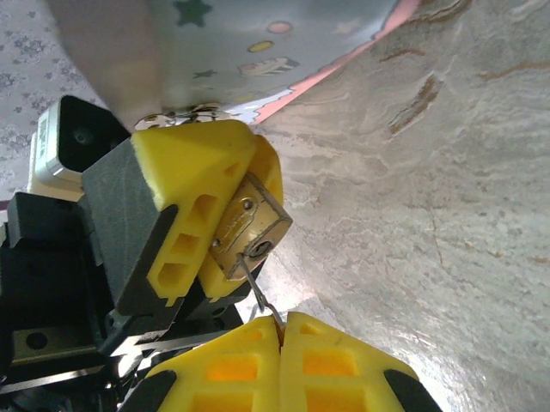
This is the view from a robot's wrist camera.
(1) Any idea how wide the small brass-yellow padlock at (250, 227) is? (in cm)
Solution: 2.1 centimetres
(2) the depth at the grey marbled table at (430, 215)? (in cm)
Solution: 10.3 centimetres
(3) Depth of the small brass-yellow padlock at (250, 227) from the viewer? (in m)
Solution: 0.109 metres
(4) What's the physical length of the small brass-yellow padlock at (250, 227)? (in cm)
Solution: 3.0 centimetres
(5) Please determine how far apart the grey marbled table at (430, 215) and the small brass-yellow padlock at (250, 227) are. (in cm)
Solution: 5.6 centimetres
